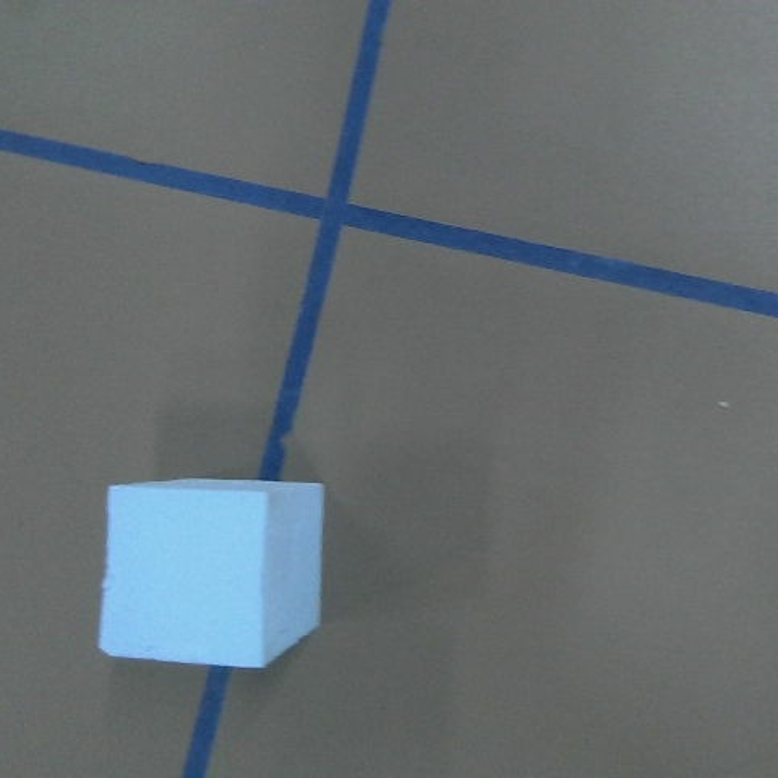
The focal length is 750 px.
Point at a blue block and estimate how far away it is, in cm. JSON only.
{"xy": [211, 582], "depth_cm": 26.4}
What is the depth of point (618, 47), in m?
0.330
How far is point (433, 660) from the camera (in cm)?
31.7
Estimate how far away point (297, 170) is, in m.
0.339
